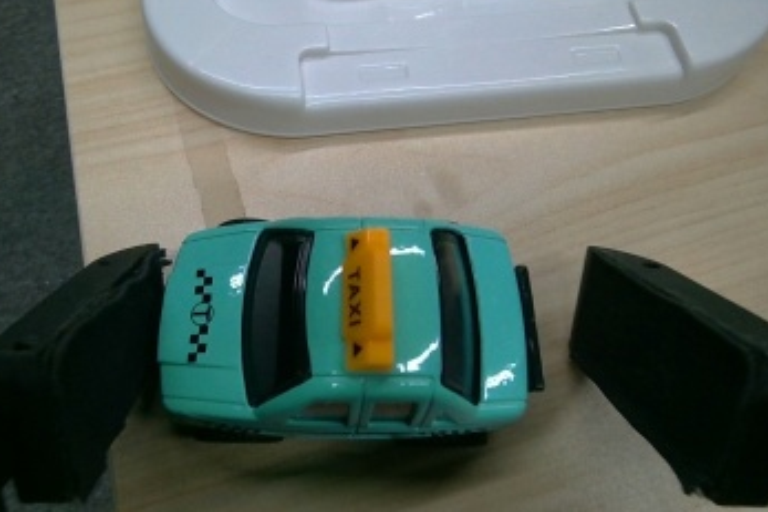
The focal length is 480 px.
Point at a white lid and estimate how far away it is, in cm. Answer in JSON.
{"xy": [459, 47], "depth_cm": 11.8}
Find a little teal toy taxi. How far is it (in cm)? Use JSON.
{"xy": [348, 322], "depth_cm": 7.2}
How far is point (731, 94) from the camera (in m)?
0.126
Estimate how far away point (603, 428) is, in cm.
9.5
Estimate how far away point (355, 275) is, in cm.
7.3
